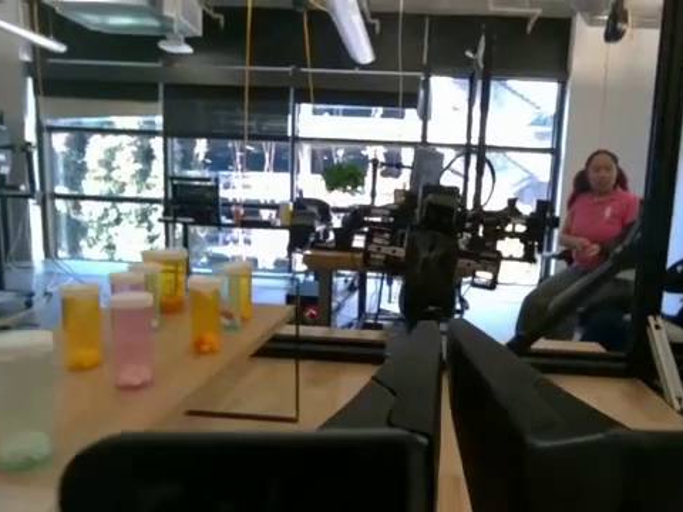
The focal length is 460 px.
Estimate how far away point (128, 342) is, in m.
0.304
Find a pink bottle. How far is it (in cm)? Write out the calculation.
Pixel: (130, 303)
Opposite edges: (131, 292), (133, 388)
Apparent span = √((133 − 131)² + (388 − 292)²) = 96 px
Physical span ≈ 6.7 cm
Distance = focal length × physical span ÷ apparent span = 460 × 6.7 ÷ 96 = 32.1 cm
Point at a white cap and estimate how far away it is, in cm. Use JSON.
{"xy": [6, 346], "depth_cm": 22.4}
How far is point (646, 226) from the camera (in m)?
0.741
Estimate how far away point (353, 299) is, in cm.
311.1
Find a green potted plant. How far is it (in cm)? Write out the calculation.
Pixel: (345, 177)
Opposite edges: (323, 178), (364, 178)
Apparent span = 364 − 323 = 41 px
Physical span ≈ 20.9 cm
Distance = focal length × physical span ÷ apparent span = 460 × 20.9 ÷ 41 = 234.5 cm
